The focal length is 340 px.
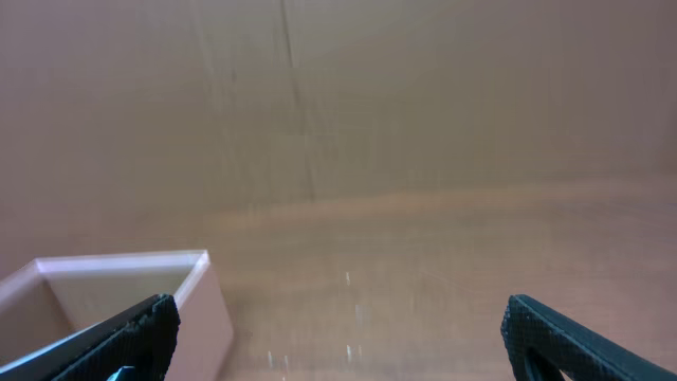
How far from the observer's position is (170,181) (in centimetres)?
65.5

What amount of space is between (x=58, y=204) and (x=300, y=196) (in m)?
0.50

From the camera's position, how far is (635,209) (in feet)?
1.59

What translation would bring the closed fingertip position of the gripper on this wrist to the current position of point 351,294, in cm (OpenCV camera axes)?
(1.9, 8.7, 30.2)

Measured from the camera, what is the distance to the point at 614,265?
1.266 ft

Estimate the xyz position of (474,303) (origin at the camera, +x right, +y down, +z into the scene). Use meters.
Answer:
(0.147, 0.121, 0.361)

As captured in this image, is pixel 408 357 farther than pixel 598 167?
No

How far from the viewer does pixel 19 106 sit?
2.003 feet

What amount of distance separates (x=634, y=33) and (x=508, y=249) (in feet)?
1.28

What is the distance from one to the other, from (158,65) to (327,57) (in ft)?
0.93

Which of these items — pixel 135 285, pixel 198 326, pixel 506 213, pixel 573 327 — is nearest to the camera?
pixel 573 327

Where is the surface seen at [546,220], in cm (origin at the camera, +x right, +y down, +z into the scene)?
(30.2, 4.5, 48.7)

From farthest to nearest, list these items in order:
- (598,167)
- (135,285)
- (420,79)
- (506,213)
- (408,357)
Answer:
(598,167), (420,79), (506,213), (135,285), (408,357)

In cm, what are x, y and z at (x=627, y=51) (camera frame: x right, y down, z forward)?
(44.6, -21.0, 51.9)

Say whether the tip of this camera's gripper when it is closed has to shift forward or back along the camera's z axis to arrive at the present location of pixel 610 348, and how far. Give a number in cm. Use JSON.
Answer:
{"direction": "back", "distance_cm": 3.3}

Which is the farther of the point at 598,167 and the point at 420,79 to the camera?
the point at 598,167

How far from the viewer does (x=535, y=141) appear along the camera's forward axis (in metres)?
0.58

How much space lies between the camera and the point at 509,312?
0.09 meters

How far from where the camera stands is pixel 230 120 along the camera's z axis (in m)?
0.60

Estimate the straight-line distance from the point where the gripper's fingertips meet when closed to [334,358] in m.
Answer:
0.26

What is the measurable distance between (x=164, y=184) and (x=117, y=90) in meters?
0.18

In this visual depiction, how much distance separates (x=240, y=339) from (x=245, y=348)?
16 mm

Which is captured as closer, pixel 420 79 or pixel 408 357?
pixel 408 357

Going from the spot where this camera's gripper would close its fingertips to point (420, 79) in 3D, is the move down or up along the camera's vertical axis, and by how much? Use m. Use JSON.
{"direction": "up", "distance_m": 0.211}

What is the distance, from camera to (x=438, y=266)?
42.6cm

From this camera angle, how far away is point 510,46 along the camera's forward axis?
0.53m

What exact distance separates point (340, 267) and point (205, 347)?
0.20m
